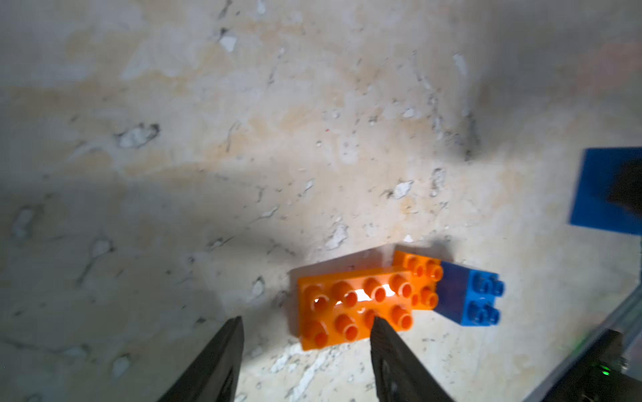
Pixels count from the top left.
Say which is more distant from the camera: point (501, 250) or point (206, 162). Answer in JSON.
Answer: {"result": "point (501, 250)"}
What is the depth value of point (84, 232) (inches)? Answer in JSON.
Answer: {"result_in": 3.2}
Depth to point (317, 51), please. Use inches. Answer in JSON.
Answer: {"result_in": 4.6}
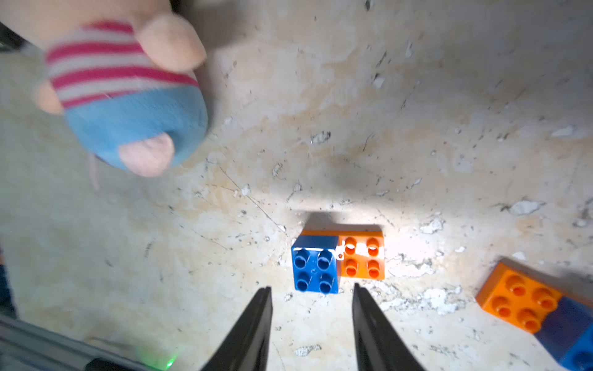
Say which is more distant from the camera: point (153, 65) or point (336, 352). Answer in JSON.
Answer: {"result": "point (336, 352)"}
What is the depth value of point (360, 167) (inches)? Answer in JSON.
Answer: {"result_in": 6.0}
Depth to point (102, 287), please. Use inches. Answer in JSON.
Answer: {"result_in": 9.5}
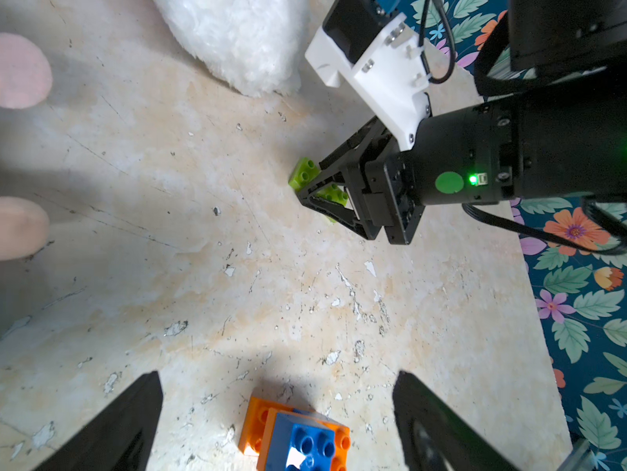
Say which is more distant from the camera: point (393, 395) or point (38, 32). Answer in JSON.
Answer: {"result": "point (38, 32)"}
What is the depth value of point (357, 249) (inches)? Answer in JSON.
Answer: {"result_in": 11.5}
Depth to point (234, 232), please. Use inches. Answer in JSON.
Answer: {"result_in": 8.2}
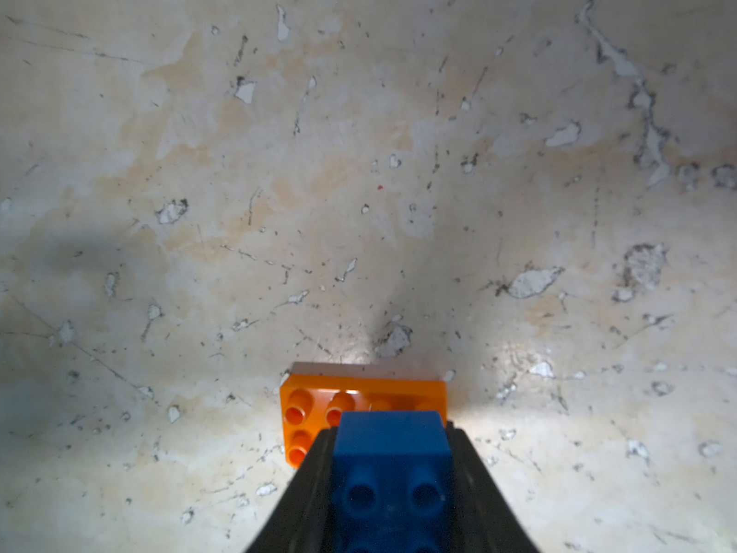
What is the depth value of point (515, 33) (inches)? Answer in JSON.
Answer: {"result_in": 3.7}
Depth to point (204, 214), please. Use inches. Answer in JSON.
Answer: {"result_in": 4.8}
